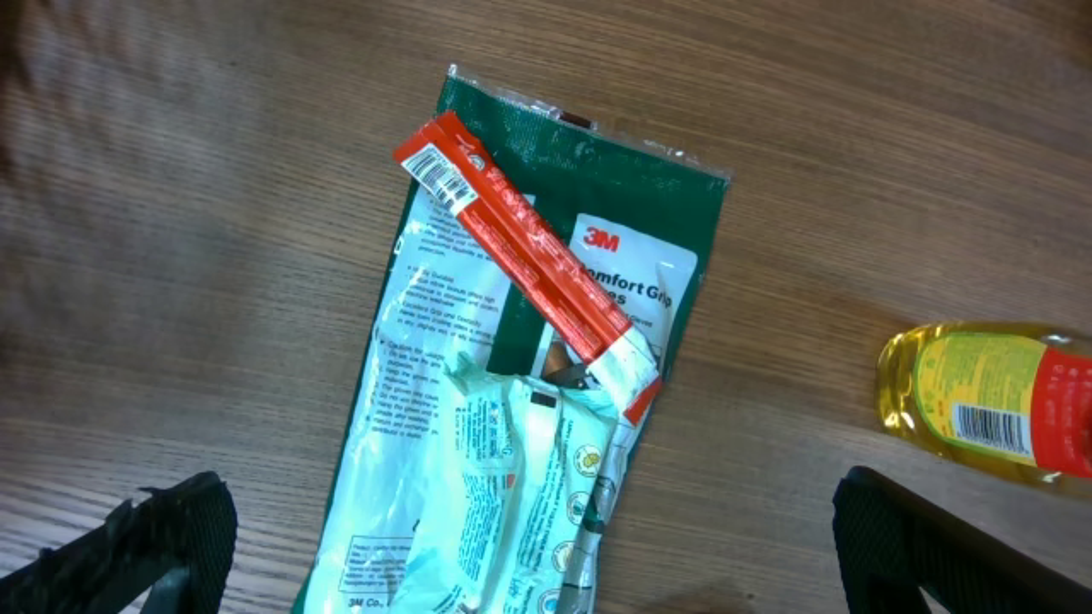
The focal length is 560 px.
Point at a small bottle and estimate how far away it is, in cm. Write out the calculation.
Position in the image: (983, 382)
Edges: (984, 323), (984, 469)
Span in the image = 469 - 323 = 146 px
True span ≈ 6.0 cm
Distance = focal length · true span / span in the image = 560 · 6.0 / 146 = 23.0 cm
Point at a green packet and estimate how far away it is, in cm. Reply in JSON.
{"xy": [627, 198], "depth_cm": 25.7}
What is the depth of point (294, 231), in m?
0.246
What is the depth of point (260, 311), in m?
0.244
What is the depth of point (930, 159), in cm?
28.6
